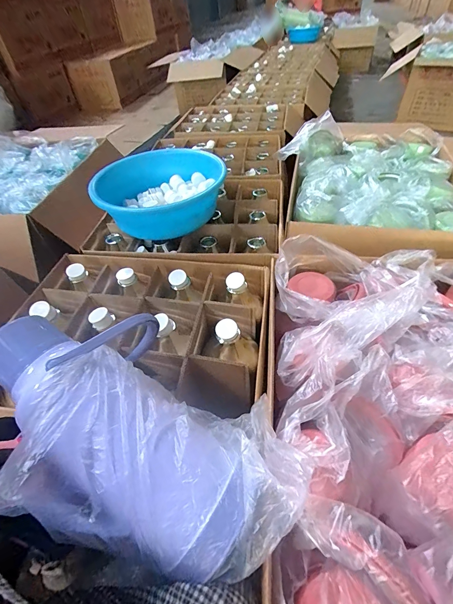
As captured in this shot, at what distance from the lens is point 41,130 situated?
1.434 metres

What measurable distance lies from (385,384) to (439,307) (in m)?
0.197

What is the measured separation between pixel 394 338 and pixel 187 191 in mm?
672

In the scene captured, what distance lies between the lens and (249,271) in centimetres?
77.5

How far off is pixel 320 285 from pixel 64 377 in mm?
486

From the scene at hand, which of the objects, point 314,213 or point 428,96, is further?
point 428,96

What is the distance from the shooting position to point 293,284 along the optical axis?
2.076 ft

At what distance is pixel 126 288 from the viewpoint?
2.475 feet

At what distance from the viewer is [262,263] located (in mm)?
773

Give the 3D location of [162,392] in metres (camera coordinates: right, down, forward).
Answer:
(-0.091, 0.130, 0.423)

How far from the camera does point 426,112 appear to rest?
212.7cm

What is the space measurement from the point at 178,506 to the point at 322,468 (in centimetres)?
17.9

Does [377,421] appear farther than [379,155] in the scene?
No

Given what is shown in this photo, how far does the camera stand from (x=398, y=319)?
0.466 m

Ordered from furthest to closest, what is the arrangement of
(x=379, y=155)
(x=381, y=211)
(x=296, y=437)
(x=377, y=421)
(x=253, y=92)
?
(x=253, y=92), (x=379, y=155), (x=381, y=211), (x=377, y=421), (x=296, y=437)

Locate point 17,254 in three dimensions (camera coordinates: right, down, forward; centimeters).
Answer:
(-81.1, -18.6, 115.3)

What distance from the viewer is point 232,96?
1.916 metres

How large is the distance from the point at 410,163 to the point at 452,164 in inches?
4.64

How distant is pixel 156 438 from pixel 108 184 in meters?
0.831

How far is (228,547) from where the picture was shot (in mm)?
314

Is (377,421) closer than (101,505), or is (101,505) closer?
(101,505)

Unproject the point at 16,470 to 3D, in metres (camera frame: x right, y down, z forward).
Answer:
(-0.219, 0.175, 0.308)

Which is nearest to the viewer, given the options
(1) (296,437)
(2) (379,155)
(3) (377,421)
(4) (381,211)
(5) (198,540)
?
(5) (198,540)
